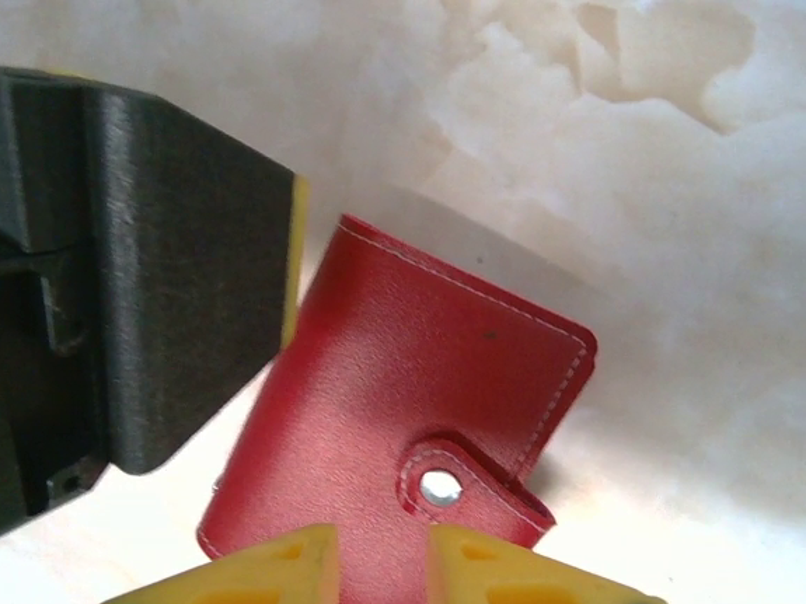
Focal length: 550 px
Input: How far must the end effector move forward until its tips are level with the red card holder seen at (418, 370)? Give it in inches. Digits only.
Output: 2.2
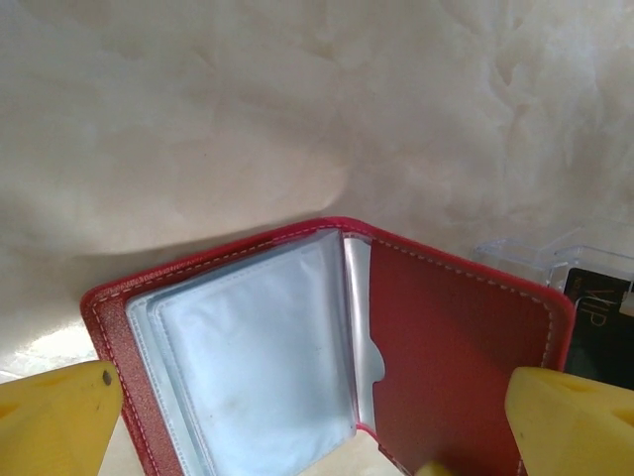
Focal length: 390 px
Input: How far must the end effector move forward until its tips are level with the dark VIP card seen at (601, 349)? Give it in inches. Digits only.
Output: 2.8
